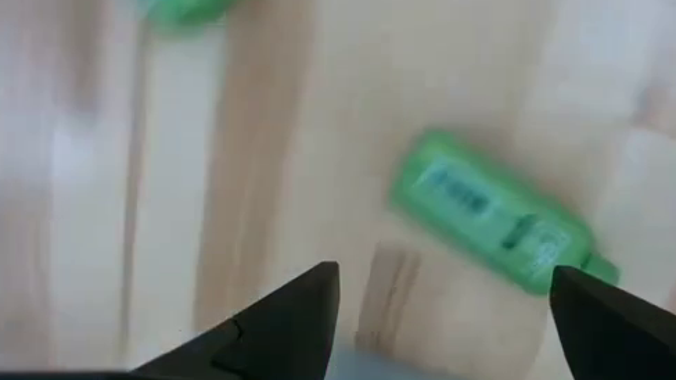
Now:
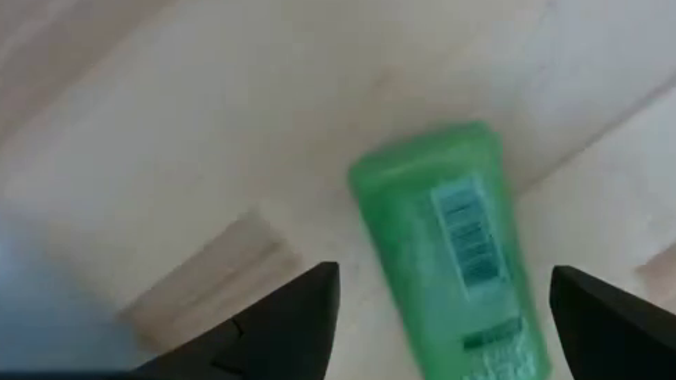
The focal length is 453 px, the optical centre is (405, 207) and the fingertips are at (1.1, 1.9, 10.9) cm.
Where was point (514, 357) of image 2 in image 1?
[547, 236]
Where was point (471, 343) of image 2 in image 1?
[509, 245]
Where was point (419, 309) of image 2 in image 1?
[467, 238]
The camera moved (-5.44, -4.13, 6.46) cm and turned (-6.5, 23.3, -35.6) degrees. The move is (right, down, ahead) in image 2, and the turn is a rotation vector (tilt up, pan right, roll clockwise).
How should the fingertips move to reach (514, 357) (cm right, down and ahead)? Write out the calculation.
In image 1: (547, 236)
Lens distortion: small
With the camera's turn undone = (547, 236) rotated by (6.5, -23.3, 35.6) degrees = (343, 206)
Shift in x = 343 - 514 = -171 px
Pixels from centre = 343 - 405 = -62 px
Depth = (focal length * move right - pixels from centre * move ahead) / shift = (453 * (-5.44) - (-62) * 6.46) / (-171) = (-2464.32 - (-400.52)) / (-171) = -2063.8 / (-171) = 12.1 cm
Right of the camera = (x - centre x) * depth / focal length = (514 - 405) * 12.1 / 453 = 2.9 cm
Down from the camera = (y - centre y) * depth / focal length = (357 - 207) * 12.1 / 453 = 4.0 cm
From the fingertips = (right, down, depth) - fingertips = (2.9, 4.0, 12.1) - (1.1, 1.9, 10.9) = (1.8, 2.1, 1.2) cm
Between the fingers? no
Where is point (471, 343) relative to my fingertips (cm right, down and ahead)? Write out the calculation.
In image 1: (509, 245)
Lens distortion: small
With the camera's turn undone = (509, 245) rotated by (6.5, -23.3, 35.6) degrees = (308, 193)
Shift in x = 308 - 471 = -163 px
Pixels from centre = 308 - 405 = -97 px
Depth = (focal length * move right - pixels from centre * move ahead) / shift = (453 * (-5.44) - (-97) * 6.46) / (-163) = (-2464.32 - (-626.62)) / (-163) = -1837.7 / (-163) = 11.3 cm
Right of the camera = (x - centre x) * depth / focal length = (471 - 405) * 11.3 / 453 = 1.6 cm
Down from the camera = (y - centre y) * depth / focal length = (343 - 207) * 11.3 / 453 = 3.4 cm
From the fingertips = (right, down, depth) - fingertips = (1.6, 3.4, 11.3) - (1.1, 1.9, 10.9) = (0.5, 1.5, 0.4) cm
Between the fingers? maybe
